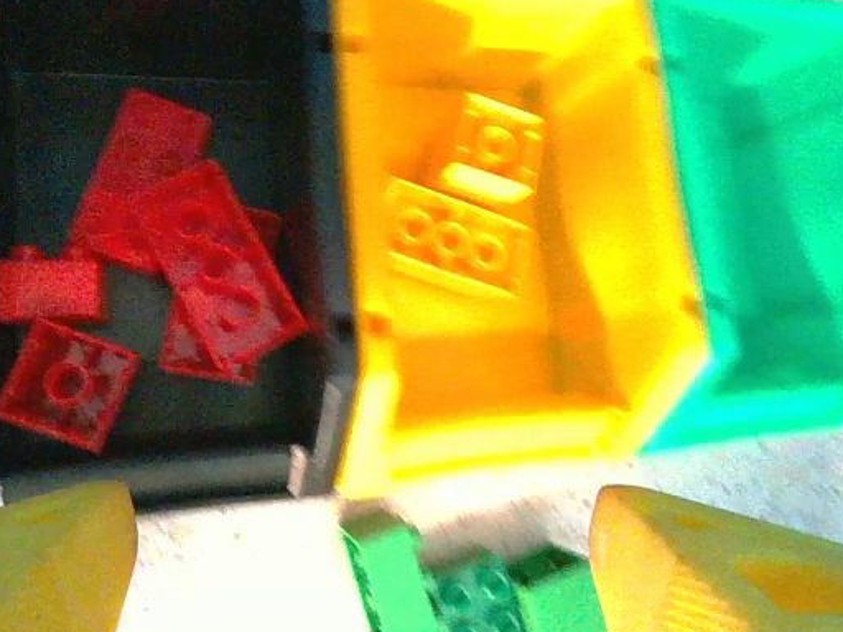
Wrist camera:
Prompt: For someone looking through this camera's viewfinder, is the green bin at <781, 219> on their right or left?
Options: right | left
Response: right

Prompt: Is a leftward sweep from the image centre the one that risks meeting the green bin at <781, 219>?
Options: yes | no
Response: no

